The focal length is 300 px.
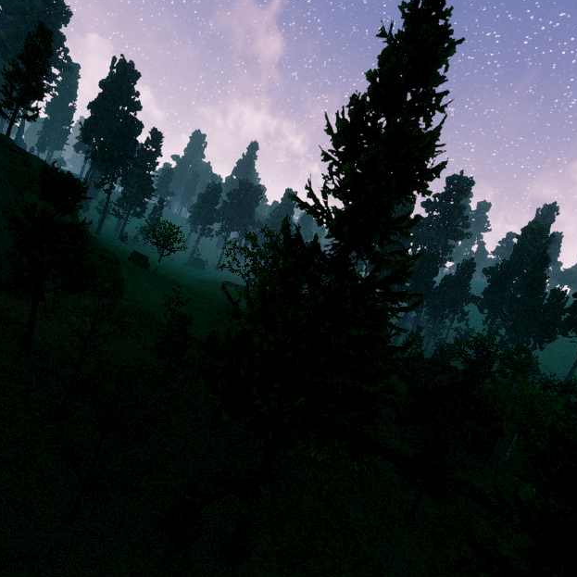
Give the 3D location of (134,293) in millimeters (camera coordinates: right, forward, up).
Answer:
(-21677, 42025, -684)

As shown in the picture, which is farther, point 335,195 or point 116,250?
point 116,250

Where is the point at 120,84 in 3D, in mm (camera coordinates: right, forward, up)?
(-42896, 76752, 52149)

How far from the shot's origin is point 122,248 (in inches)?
2908

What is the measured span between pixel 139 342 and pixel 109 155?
58255mm

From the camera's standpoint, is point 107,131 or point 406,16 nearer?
point 406,16

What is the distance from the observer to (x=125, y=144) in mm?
73397

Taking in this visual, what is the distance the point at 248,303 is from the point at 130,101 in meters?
90.5

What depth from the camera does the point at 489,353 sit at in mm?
55390

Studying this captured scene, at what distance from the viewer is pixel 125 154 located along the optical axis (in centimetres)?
7401

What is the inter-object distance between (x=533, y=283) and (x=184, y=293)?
83333 millimetres

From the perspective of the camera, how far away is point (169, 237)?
182 feet

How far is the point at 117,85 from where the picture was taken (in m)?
75.8

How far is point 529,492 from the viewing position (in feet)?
43.0

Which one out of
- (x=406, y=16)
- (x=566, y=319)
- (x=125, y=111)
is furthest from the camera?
(x=125, y=111)

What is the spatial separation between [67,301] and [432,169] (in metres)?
32.5

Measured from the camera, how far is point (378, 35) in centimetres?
1155

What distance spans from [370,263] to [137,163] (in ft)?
262

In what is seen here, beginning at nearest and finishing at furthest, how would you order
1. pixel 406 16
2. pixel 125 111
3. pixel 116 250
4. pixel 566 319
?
pixel 406 16 → pixel 116 250 → pixel 566 319 → pixel 125 111

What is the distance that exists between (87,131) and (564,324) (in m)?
125

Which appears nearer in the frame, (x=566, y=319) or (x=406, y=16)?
(x=406, y=16)

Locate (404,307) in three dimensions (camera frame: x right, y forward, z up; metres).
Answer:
(4.23, 10.78, -0.72)

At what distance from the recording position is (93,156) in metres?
69.0
